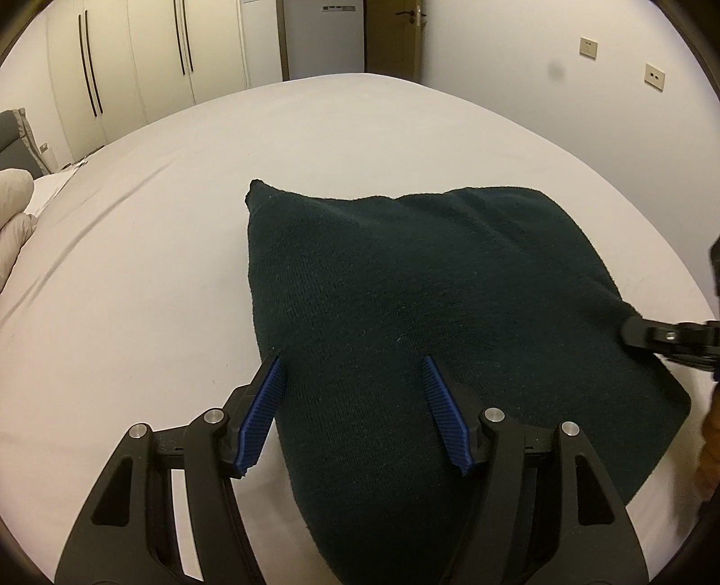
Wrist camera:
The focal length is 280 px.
The depth of point 139,420 is 109 mm.
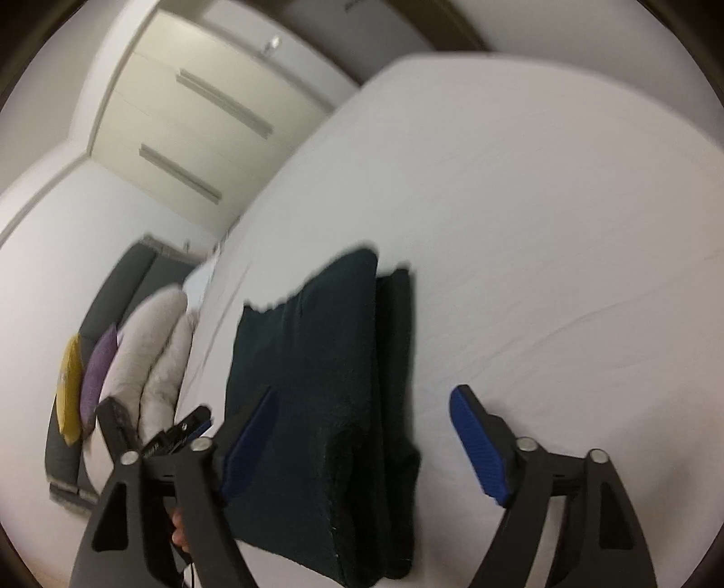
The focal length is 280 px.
The depth of point 219,136 is 1766 mm.
